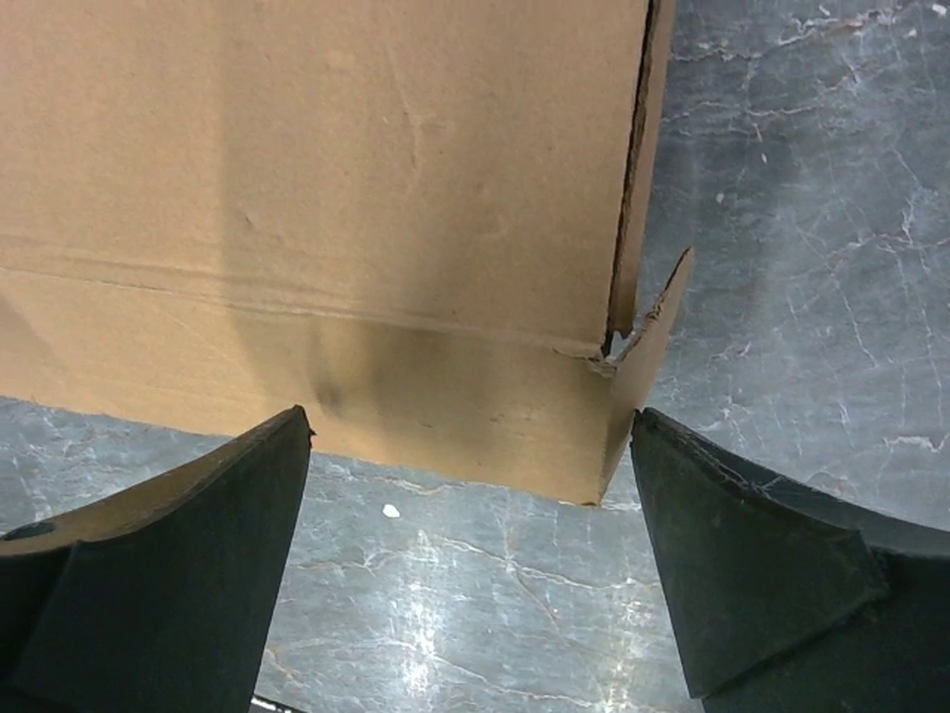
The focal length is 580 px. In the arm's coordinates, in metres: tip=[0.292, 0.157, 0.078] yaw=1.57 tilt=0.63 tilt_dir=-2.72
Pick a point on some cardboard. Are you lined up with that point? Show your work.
Cardboard: at (358, 211)
Spot straight below the gripper: (467, 423)
Offset right in the picture ≈ -0.019 m
Offset up in the picture ≈ 0.054 m
Picture right, in the arm's axes = (cos(yaw), sin(yaw)) = (cos(1.57), sin(1.57)) = (0.001, 1.000)
Picture up, in the arm's axes = (-sin(yaw), cos(yaw)) = (-1.000, 0.001)
Move = offset right × picture right + offset up × picture up = -0.019 × (0.001, 1.000) + 0.054 × (-1.000, 0.001) = (-0.054, -0.019) m
Goal = tip + move = (0.292, 0.157) + (-0.054, -0.019) = (0.238, 0.138) m
Length of the move = √((-0.054)² + (-0.019)²) = 0.057 m
Lined up (within 0.02 m)? 0.057 ≥ 0.02, so no
